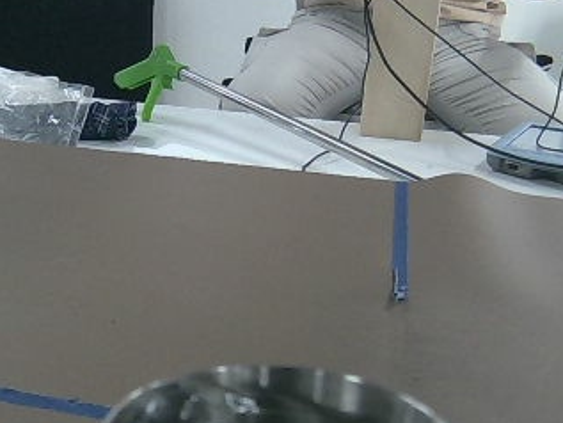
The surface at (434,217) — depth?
About 61.9 centimeters from the camera.
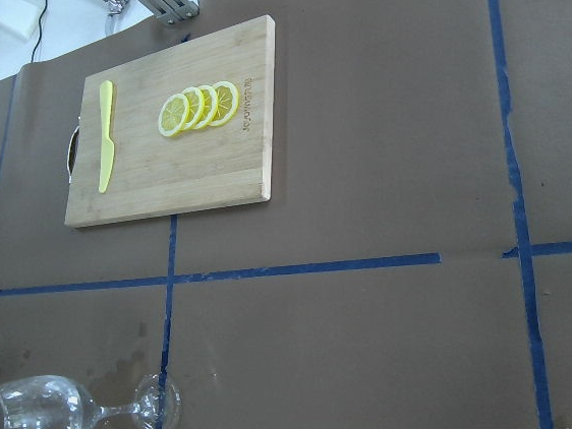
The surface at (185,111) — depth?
About 59.9 centimeters from the camera.
